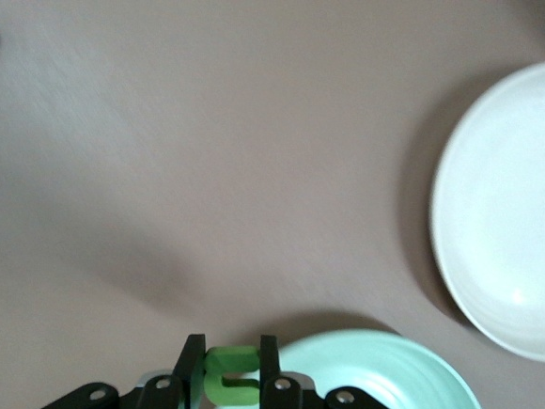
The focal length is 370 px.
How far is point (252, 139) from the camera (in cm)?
23.4
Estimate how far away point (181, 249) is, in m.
0.231
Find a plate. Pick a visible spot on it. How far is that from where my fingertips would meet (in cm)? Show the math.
Where the fingertips would meet: pixel (231, 367), depth ≈ 16.4 cm
Plate: pixel (490, 221), depth ≈ 25.9 cm
Forward = object depth - fingertip depth = 25.9 - 16.4 = 9.5 cm
Right of the fingertips ≈ 18.0 cm
Down from the fingertips ≈ -6.8 cm
Distance = sqrt(forward^2 + right^2 + down^2) = sqrt(9.5^2 + 18.0^2 + (-6.8)^2) = 21.5 cm
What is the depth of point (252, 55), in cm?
23.1
